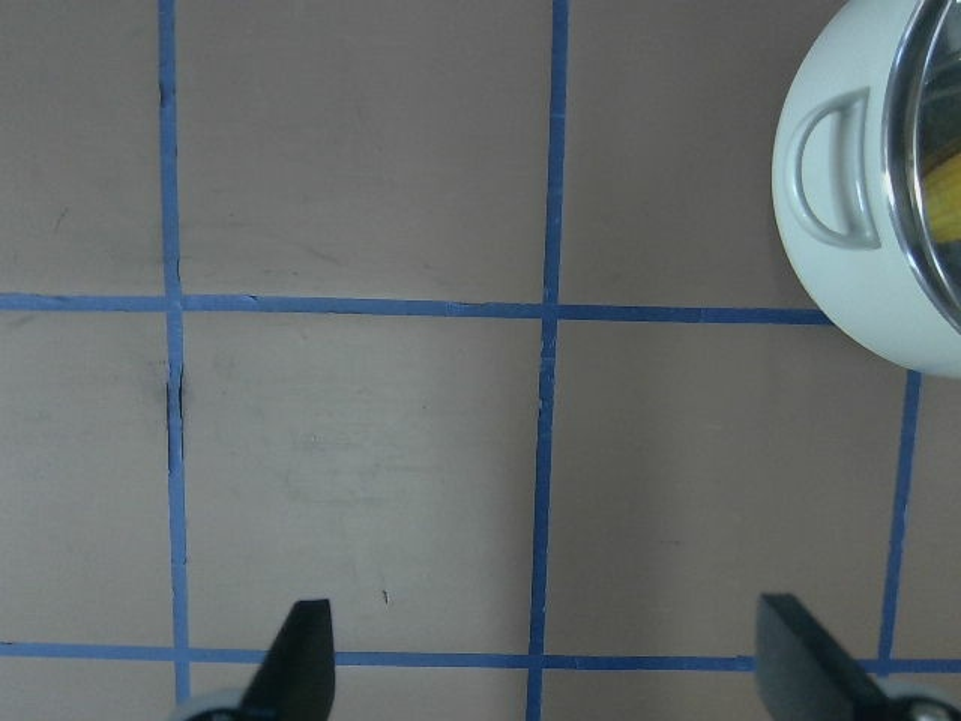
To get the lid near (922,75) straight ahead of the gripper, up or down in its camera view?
up
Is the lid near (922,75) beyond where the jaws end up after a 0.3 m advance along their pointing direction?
nope
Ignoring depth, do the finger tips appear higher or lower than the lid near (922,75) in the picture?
lower
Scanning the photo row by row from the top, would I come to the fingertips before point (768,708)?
yep
